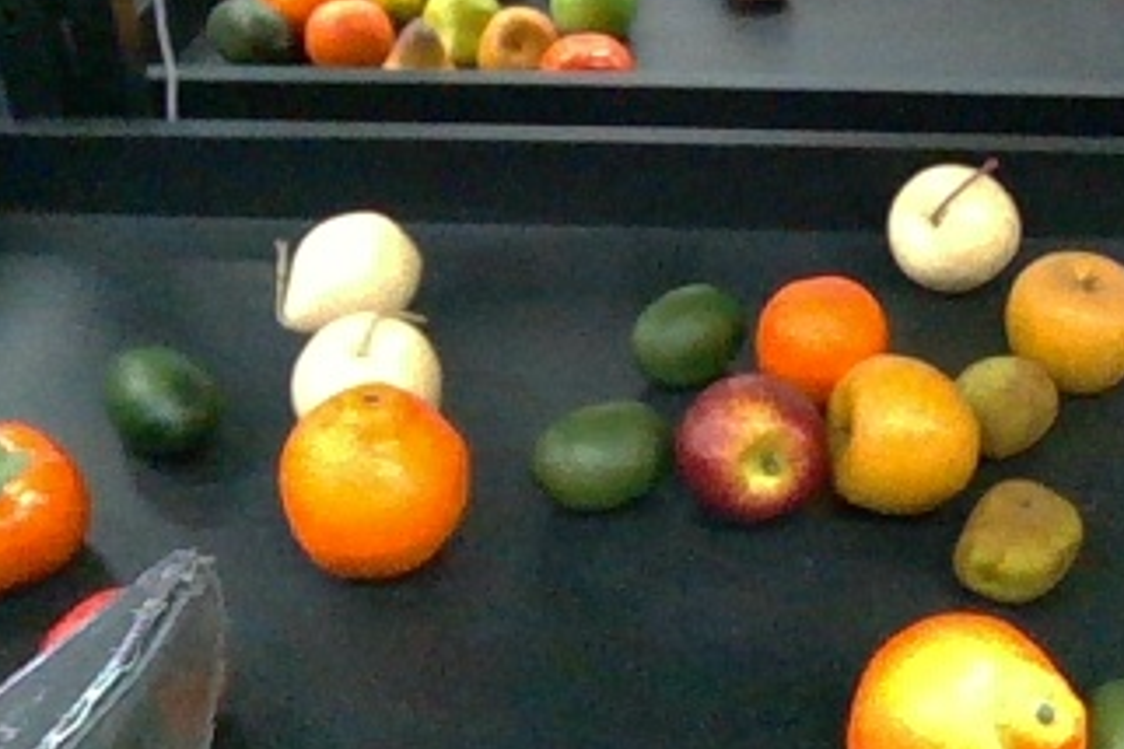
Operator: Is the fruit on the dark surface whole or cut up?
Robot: Whole
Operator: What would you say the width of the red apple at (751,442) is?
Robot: about 81 millimetres
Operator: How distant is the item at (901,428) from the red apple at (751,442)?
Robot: about 81 millimetres
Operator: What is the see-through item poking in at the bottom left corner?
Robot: Probably a clear gripper finger
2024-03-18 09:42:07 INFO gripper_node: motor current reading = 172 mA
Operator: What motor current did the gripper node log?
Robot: The gripper node logged a motor current of 172 mA.
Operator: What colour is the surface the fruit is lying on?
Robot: Black or dark grey
